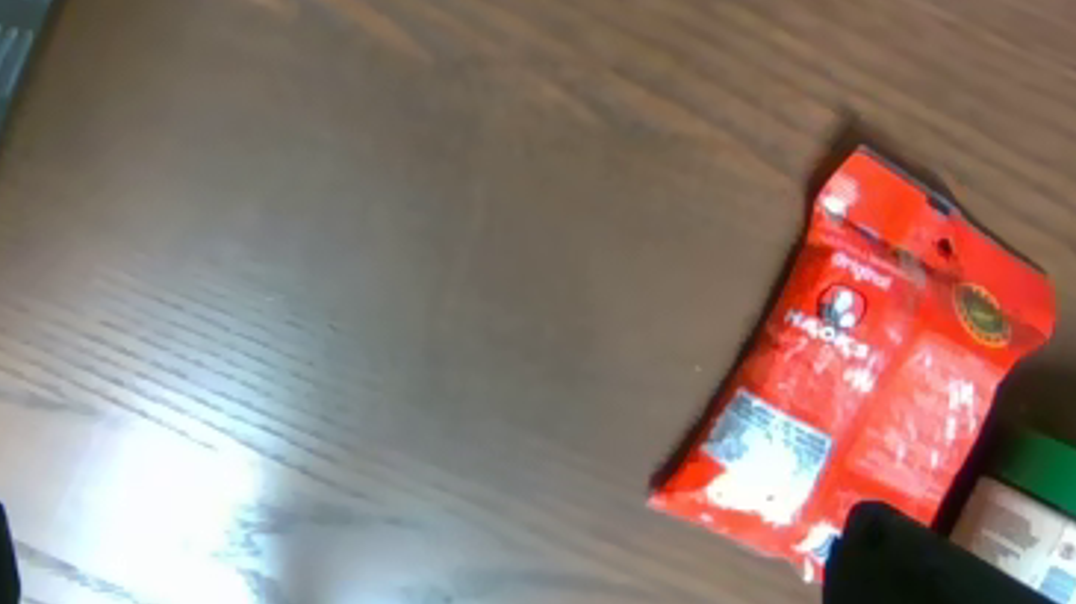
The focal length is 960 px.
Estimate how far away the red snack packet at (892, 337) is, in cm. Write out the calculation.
Real span ~ 16.0 cm
Endpoints: (774, 556), (960, 214)
Apparent span = sqrt((960 - 774)**2 + (556 - 214)**2) = 389 px
Distance = focal length * real span / apparent span = 960 * 16.0 / 389 = 39.5 cm
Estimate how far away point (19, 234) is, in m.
0.390
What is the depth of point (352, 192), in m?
0.394
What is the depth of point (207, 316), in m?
0.396
